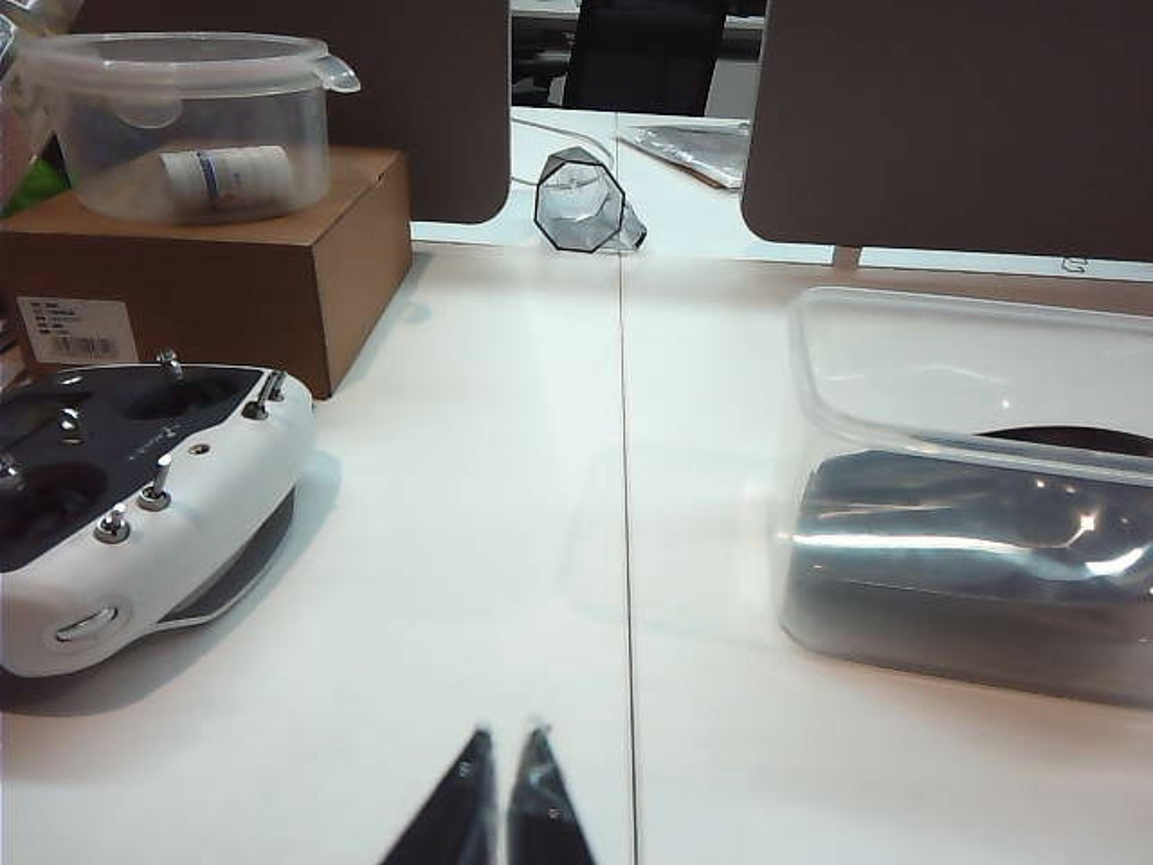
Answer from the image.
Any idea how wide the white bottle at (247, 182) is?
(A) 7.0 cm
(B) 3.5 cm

(B) 3.5 cm

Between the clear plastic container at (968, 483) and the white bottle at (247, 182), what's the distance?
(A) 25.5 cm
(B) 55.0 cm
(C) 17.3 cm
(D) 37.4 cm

(D) 37.4 cm

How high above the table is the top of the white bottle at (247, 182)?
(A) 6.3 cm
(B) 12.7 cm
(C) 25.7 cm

(B) 12.7 cm

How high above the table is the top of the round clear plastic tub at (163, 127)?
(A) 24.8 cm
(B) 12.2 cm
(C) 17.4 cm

(C) 17.4 cm

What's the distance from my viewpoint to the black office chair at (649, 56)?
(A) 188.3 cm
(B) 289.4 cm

(A) 188.3 cm

